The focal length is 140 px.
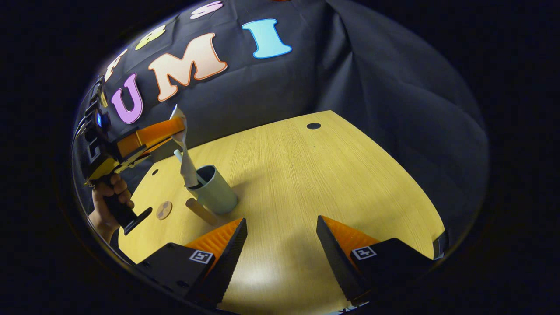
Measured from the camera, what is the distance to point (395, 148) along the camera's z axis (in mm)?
588

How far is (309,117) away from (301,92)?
0.138 metres

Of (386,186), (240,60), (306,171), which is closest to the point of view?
(386,186)

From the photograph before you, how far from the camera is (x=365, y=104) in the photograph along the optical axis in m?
0.621

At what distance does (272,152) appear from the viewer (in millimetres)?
425

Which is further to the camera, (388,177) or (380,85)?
(380,85)

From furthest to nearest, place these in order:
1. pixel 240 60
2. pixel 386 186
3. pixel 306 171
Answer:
pixel 240 60, pixel 306 171, pixel 386 186

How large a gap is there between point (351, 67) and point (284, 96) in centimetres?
44.6

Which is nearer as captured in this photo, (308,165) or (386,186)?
(386,186)

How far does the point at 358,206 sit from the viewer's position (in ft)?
0.692

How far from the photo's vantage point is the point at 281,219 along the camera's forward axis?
23.3 cm

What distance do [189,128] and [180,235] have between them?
544mm

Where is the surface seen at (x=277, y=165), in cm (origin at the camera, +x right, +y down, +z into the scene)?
(-0.9, 1.2, 37.0)

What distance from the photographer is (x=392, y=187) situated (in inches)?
8.46

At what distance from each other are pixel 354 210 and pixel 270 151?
1.016 feet

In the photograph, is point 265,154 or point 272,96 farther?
point 272,96

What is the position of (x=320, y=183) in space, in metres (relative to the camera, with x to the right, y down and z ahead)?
(0.083, 0.052, 0.283)

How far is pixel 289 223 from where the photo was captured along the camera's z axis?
8.75 inches

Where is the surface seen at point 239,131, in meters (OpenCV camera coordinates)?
(-0.196, -0.161, 0.637)

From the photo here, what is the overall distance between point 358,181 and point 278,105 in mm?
510

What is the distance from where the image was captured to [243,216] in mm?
255

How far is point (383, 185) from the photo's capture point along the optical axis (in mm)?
228

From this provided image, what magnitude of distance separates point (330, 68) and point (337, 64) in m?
0.062
